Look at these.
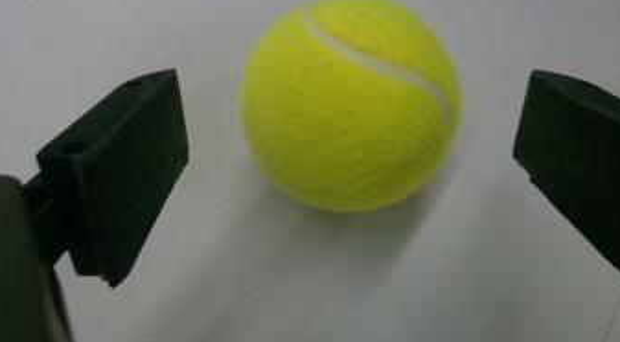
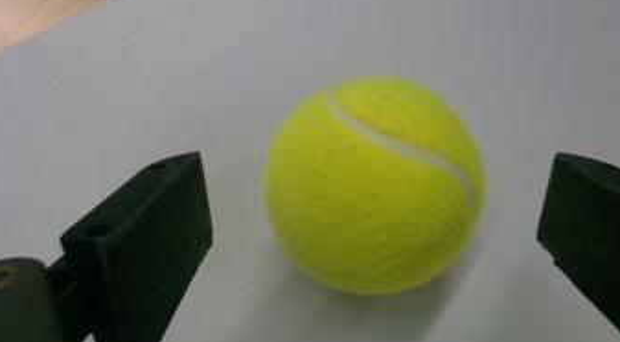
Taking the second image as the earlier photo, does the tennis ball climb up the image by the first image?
yes
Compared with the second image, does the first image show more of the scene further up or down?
down
